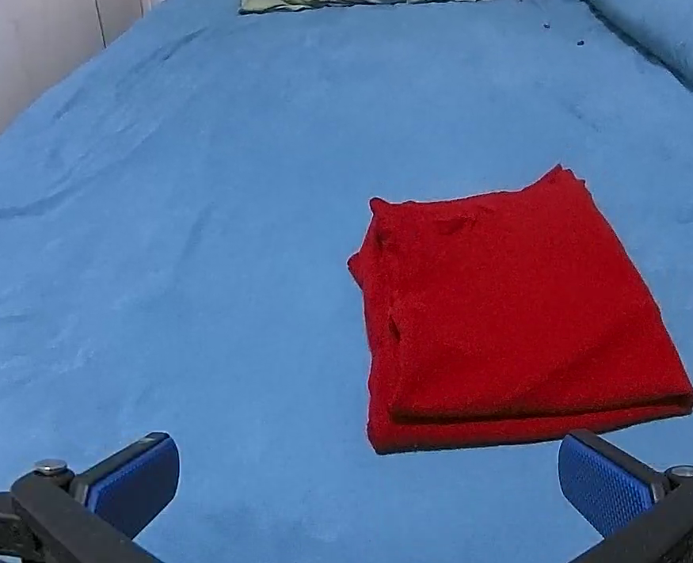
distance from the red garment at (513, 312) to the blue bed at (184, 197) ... 38.2cm.
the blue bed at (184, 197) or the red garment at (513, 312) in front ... The red garment.
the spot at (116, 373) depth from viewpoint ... 39.6cm.
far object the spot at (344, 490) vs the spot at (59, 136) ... The spot at (59, 136).
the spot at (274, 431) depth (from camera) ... 35.2cm.
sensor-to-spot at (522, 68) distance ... 90.3cm.
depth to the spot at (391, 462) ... 32.7cm.
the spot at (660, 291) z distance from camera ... 42.9cm.
